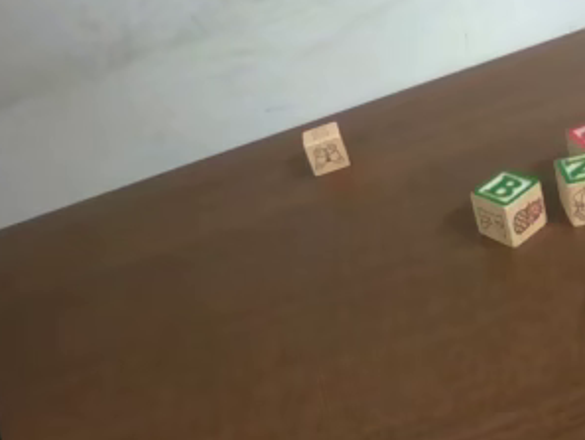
Does the camera see the spot at x=570, y=152 from a shorter distance than the spot at x=327, y=32?
Yes.
which one closer to camera, the spot at x=113, y=425 or the spot at x=105, y=16? Answer in a sentence.
For the spot at x=113, y=425 versus the spot at x=105, y=16, closer to the camera is the spot at x=113, y=425.
depth of the spot at x=249, y=115
Answer in a sentence.
From where the picture was taken, the spot at x=249, y=115 is about 62.4 cm away.
